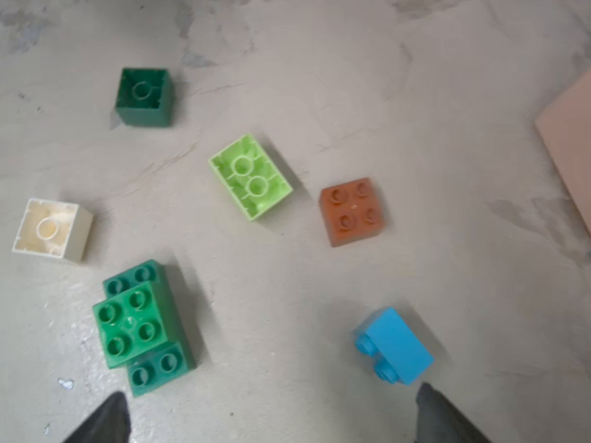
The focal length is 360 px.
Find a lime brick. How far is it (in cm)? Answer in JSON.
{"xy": [251, 176], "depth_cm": 22.6}
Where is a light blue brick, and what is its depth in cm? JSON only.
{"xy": [396, 346], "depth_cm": 18.2}
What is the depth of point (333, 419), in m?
0.202
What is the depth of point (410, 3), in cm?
28.9
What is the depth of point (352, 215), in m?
0.217
